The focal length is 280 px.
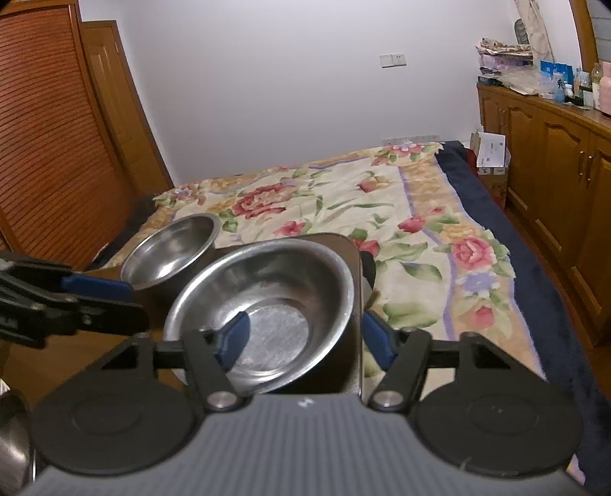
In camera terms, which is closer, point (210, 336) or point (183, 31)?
point (210, 336)

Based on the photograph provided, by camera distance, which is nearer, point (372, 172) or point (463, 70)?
point (372, 172)

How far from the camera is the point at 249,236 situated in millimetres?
864

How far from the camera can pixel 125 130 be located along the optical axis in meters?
1.614

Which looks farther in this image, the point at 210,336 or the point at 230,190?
the point at 230,190

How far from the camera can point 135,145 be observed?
1729 millimetres

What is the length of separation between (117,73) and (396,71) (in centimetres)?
201.8

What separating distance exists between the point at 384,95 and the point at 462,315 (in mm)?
1621

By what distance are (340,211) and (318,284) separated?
0.693 m

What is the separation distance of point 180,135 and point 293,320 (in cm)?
224.3

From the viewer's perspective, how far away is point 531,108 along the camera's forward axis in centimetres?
87.4

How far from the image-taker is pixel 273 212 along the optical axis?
3.136 ft

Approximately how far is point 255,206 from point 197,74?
4.558 feet

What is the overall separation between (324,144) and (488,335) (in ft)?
5.649

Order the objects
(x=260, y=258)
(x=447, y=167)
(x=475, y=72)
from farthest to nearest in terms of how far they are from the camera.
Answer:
(x=475, y=72)
(x=447, y=167)
(x=260, y=258)

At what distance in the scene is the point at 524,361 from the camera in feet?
1.066

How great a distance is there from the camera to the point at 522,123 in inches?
39.64

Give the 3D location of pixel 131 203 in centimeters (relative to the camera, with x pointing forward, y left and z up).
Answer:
(120.1, 88.1, 23.7)

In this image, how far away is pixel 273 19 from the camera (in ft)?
4.462

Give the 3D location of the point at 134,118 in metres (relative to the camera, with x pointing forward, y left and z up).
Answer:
(1.691, 1.336, 1.020)

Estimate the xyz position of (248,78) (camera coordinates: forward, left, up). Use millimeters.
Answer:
(1636, 411, 1174)

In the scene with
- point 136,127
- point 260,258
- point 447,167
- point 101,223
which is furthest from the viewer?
point 136,127

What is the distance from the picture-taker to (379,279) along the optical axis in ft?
1.914
